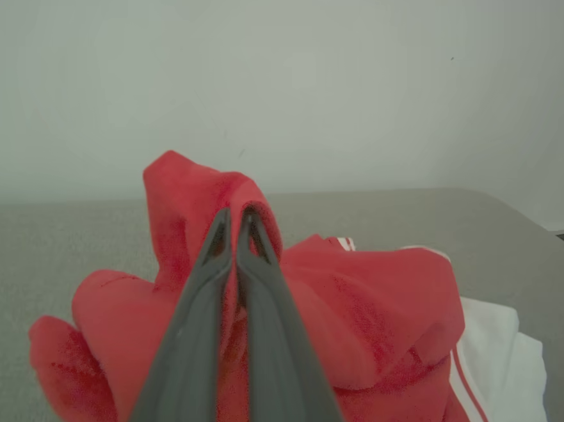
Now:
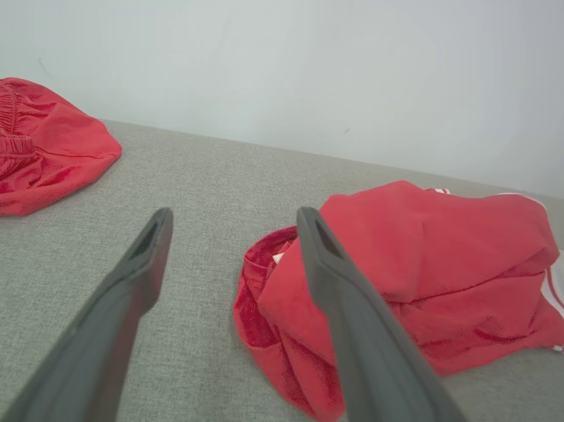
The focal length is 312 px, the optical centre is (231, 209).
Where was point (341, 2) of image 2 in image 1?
[194, 21]
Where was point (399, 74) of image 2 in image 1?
[277, 92]
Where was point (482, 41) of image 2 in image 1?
[354, 47]
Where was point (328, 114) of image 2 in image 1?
[210, 144]
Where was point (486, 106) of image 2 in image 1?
[371, 111]
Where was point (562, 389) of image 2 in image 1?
out of view
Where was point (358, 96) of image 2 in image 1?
[238, 120]
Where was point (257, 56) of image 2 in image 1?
[110, 93]
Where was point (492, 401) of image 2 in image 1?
out of view
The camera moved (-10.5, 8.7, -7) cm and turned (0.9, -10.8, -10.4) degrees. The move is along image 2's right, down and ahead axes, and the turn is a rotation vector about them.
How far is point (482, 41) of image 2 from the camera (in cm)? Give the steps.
In image 1: (354, 47)
Lens distortion: too large to triangulate
Depth ≈ 53.2 cm
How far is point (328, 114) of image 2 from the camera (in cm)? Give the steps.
In image 1: (210, 144)
Lens distortion: small
With the camera's turn undone = (210, 144) rotated by (-0.9, 10.8, 10.4) degrees = (280, 151)
Parallax in x = 280 − 328 = -48 px
Pixels from centre = 280 − 231 = 49 px
Depth = (focal length × move right − pixels from centre × move ahead) ÷ parallax = (312 × (-10.5) − 49 × (-7)) ÷ (-48) = (-3276 − (-343)) ÷ (-48) = -2933 ÷ (-48) = 61.1 cm
